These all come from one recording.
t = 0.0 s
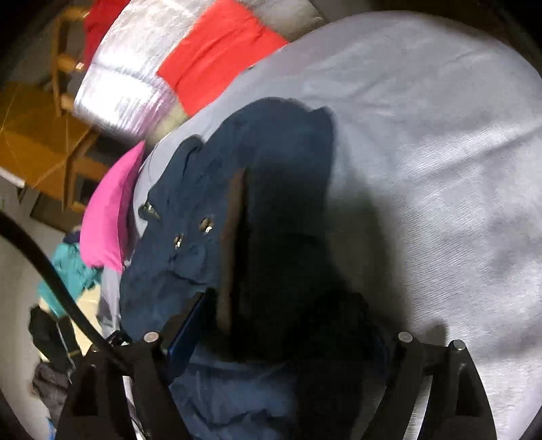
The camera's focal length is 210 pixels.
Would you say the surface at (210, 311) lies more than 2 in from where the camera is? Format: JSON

{"value": true}

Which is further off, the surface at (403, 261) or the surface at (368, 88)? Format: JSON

{"value": "surface at (368, 88)"}

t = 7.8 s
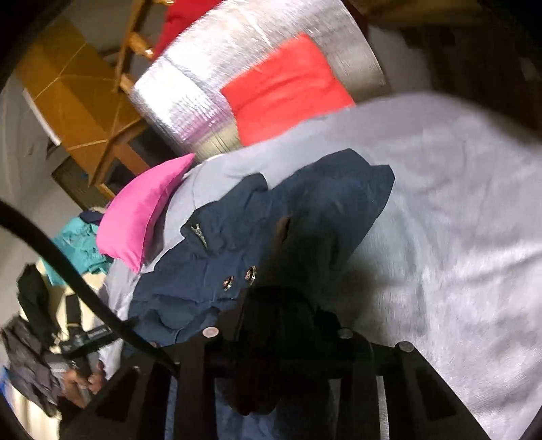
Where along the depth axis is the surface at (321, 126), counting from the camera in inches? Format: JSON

{"value_in": 16.4}

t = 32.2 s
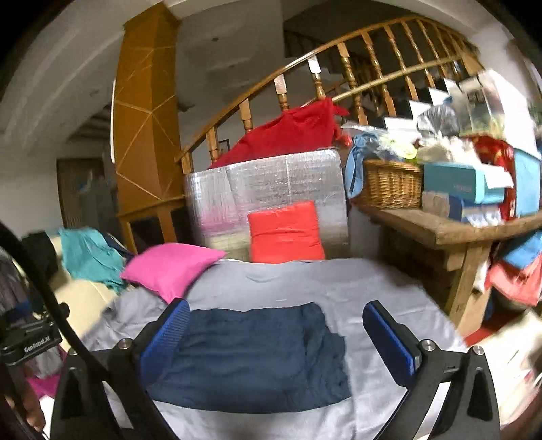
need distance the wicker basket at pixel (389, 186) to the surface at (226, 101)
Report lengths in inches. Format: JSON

{"value_in": 150.8}

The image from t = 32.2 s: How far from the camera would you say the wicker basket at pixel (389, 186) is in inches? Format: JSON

{"value_in": 28.1}

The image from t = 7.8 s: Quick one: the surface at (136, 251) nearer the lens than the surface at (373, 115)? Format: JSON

{"value": false}

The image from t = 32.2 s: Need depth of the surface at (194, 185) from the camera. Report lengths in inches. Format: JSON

{"value_in": 47.0}

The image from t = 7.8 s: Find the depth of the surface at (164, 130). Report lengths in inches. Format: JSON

{"value_in": 30.8}

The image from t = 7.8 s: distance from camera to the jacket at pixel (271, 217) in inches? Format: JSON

{"value_in": 10.0}

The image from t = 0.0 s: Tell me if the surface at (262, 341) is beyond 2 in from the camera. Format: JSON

{"value": true}

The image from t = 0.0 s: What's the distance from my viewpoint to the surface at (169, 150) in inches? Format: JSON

{"value_in": 17.9}

